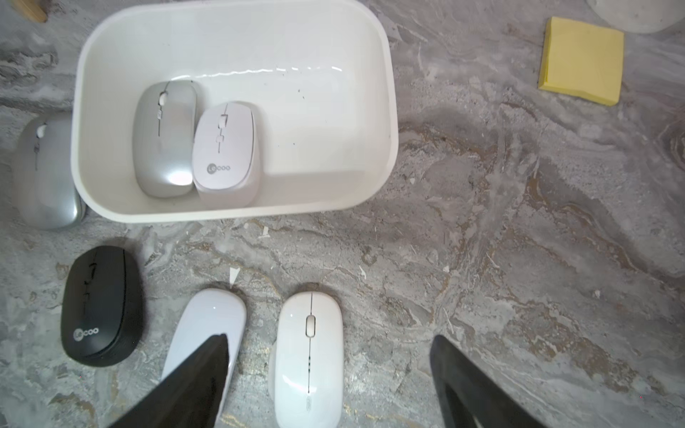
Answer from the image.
Query: The silver mouse located at (162, 137): how long (centimetres)?
Result: 10.7 cm
Query: closer one? the storage box / the thin white mouse located at (211, 314)
Result: The thin white mouse
Query: Give me the depth of the long white mouse located at (310, 356). Measure in centimetres.
Result: 19.8 cm
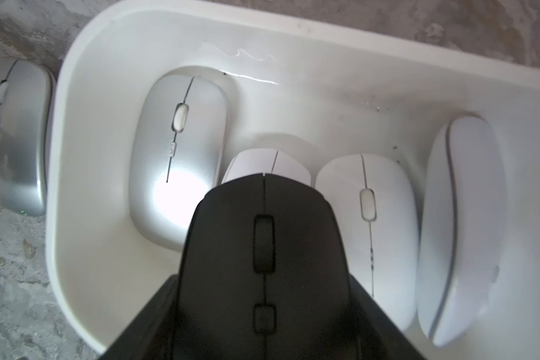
Query: closer one? the silver mouse / the storage box
Result: The storage box
